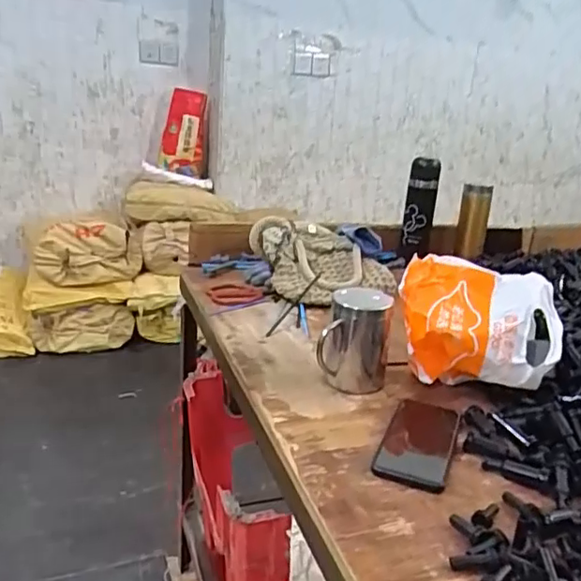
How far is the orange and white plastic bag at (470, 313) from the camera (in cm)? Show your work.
Edge pixels: (404, 323), (563, 323)
Real span ~ 20.6 cm
Apparent span = 563 - 404 = 159 px
Focal length ~ 600 px
Distance from the camera = focal length * real span / apparent span = 600 * 20.6 / 159 = 77.7 cm
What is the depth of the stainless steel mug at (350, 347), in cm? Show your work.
Edge pixels: (360, 286), (347, 393)
Real span ~ 14.0 cm
Apparent span = sqrt((360 - 347)**2 + (393 - 286)**2) = 108 px
Distance from the camera = focal length * real span / apparent span = 600 * 14.0 / 108 = 77.8 cm
